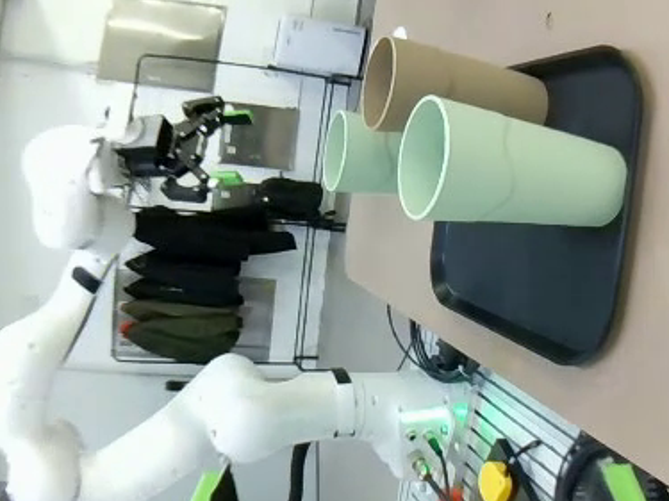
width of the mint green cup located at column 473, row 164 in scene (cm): 7
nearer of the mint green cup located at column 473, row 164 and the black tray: mint green cup
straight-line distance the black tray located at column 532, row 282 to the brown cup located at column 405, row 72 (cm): 22
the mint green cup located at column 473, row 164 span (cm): 17
